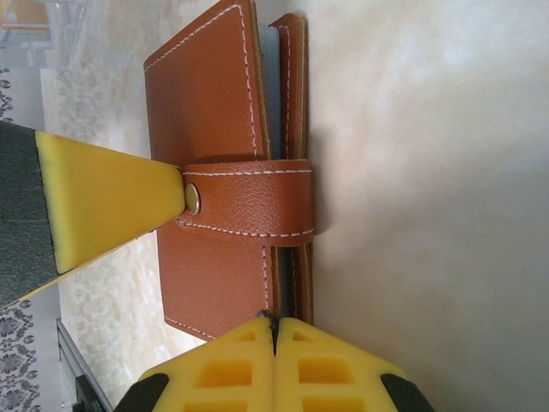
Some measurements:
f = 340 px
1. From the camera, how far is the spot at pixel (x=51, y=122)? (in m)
0.464 m
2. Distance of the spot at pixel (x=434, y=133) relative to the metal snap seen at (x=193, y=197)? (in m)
0.068 m
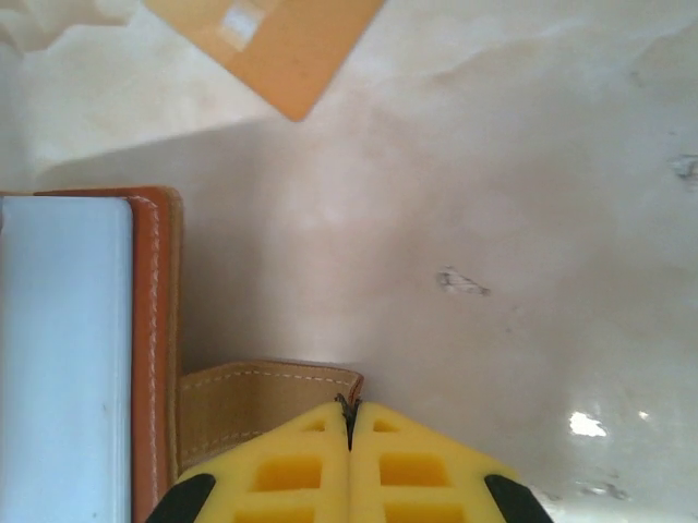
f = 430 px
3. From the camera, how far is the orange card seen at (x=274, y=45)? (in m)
0.100 m
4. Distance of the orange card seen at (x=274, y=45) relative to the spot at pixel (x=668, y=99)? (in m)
0.084 m
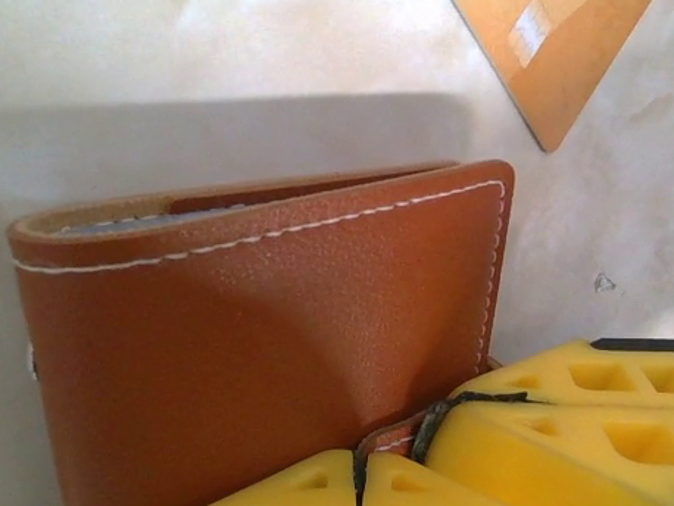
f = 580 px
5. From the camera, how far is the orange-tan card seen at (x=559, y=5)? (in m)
0.112 m
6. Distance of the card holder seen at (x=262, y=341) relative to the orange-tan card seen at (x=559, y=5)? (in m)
0.088 m
